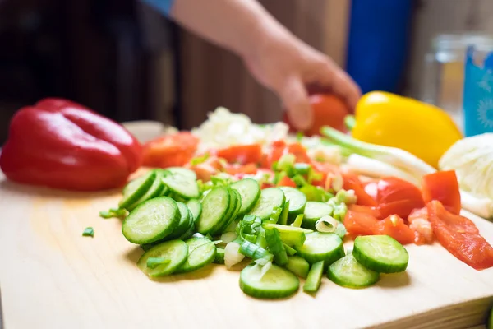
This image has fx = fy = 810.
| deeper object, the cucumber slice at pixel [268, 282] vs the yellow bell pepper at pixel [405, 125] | the yellow bell pepper |
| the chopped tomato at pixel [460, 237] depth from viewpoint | 59.1 centimetres |
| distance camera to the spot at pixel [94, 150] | 70.8 centimetres |
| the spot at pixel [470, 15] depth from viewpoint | 99.9 centimetres |
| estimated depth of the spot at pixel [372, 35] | 107.9 centimetres |
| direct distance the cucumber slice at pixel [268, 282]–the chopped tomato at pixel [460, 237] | 15.9 centimetres |
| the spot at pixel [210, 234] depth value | 58.3 centimetres |
